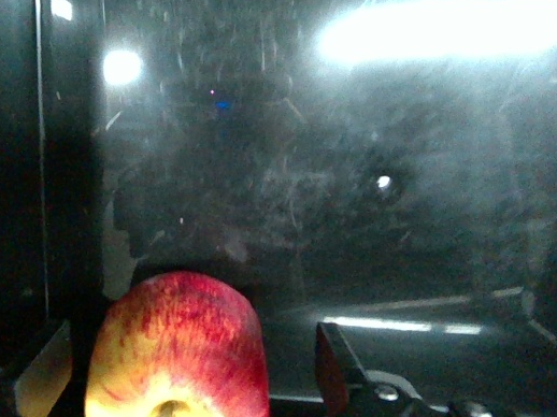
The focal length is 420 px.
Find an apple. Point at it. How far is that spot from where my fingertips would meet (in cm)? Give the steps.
Where the fingertips would meet: pixel (193, 345), depth ≈ 16.4 cm
Apple: pixel (176, 374), depth ≈ 13.5 cm
Ahead = object depth - fingertip depth = 13.5 - 16.4 = -2.9 cm
Right of the fingertips ≈ -0.4 cm
Down from the fingertips ≈ -0.2 cm
Total distance = sqrt(ahead^2 + right^2 + down^2) = sqrt((-2.9)^2 + (-0.4)^2 + (-0.2)^2) = 2.9 cm
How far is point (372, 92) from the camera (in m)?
0.172
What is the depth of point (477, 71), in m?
0.168
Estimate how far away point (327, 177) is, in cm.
18.1
